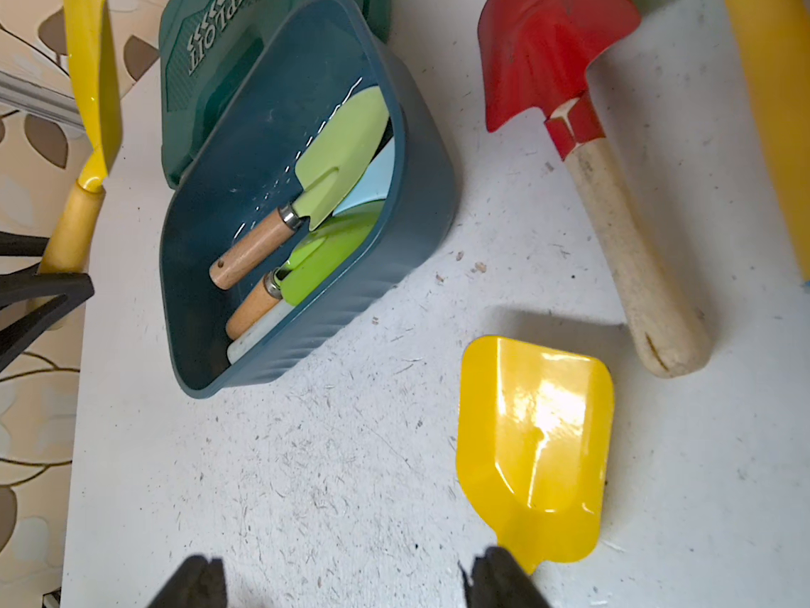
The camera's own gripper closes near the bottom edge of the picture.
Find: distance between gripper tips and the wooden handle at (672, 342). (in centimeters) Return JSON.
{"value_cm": 14.4}
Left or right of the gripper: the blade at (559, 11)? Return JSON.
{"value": "right"}
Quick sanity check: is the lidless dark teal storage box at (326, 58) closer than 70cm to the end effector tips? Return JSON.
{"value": true}
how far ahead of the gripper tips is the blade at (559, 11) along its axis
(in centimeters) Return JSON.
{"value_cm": 17.2}
